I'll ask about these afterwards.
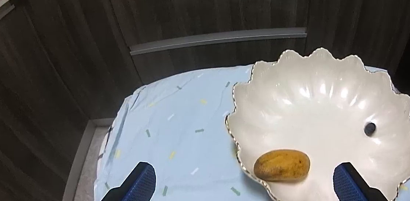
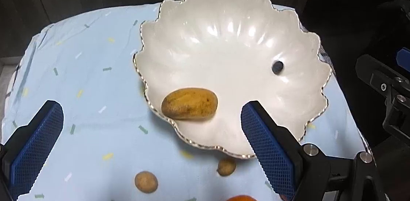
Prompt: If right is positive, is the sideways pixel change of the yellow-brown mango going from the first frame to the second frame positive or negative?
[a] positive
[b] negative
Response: [b] negative

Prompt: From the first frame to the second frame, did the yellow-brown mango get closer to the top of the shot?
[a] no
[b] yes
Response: [b] yes

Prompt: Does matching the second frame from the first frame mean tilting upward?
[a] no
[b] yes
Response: [a] no

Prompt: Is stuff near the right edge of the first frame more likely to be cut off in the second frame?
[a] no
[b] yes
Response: [a] no

